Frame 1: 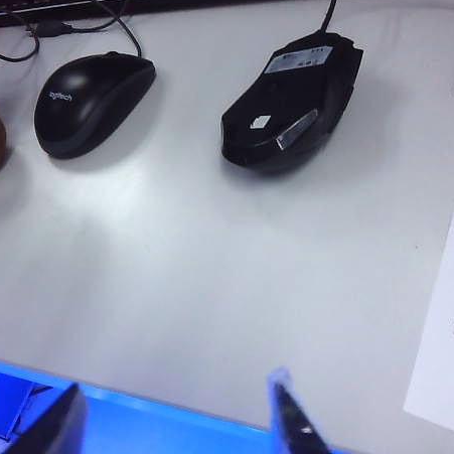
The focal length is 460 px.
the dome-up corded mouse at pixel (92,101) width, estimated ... 59 mm
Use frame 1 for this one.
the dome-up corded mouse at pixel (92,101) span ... 99 mm
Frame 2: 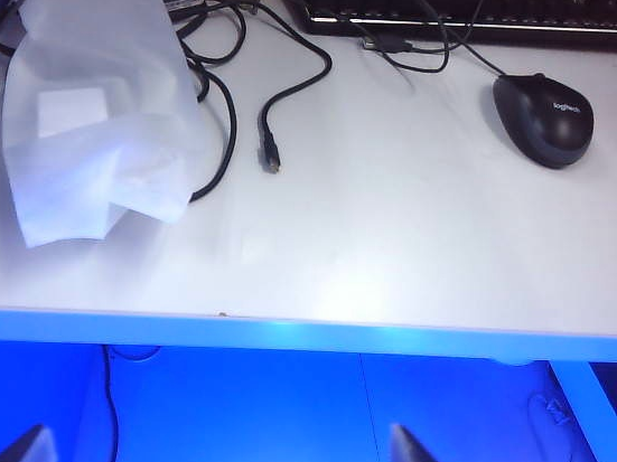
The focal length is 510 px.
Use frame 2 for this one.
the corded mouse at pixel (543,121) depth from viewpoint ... 360 mm
